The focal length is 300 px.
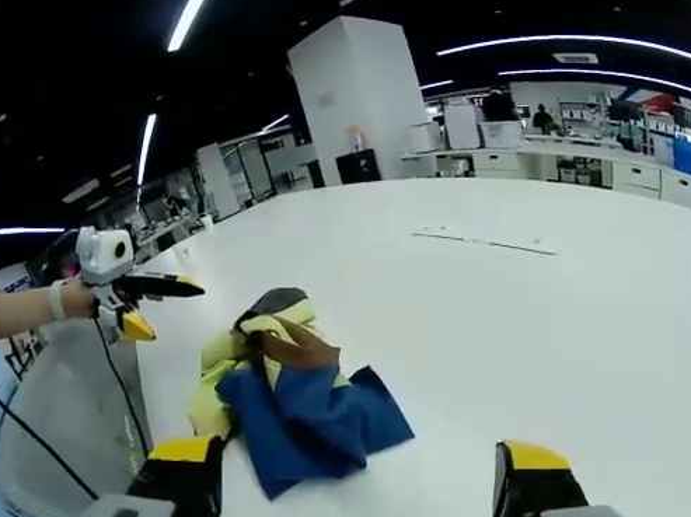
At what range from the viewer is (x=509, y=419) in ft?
0.577

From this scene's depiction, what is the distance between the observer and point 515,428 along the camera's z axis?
0.549 ft

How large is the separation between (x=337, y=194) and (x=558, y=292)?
1.159 meters

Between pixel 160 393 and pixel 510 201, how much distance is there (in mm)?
844

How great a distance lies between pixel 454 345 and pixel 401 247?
29.6cm

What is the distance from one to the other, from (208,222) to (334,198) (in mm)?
896

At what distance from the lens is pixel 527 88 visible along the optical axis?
4739mm

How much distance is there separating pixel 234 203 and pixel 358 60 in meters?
3.881

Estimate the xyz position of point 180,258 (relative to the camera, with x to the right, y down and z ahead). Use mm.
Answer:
(-659, -20, 1054)

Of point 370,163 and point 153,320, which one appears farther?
point 370,163

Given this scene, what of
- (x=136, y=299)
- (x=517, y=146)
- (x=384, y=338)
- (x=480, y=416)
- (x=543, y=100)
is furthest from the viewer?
(x=543, y=100)

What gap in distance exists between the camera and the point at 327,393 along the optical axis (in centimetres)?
21.1

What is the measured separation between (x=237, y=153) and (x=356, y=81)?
3626mm

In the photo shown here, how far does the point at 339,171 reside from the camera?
115.02 inches

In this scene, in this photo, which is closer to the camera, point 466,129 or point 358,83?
point 466,129

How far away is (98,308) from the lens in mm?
279

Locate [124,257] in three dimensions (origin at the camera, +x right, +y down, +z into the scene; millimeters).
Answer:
(-313, -15, 334)

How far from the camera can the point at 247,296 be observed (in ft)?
1.739

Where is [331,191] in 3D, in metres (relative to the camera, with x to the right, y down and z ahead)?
(-0.073, -0.351, 1.509)

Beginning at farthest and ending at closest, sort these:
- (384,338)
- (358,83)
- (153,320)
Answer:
1. (358,83)
2. (153,320)
3. (384,338)

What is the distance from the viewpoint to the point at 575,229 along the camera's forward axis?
0.444m

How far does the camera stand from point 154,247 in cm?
442.1

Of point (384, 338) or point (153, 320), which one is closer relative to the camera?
point (384, 338)
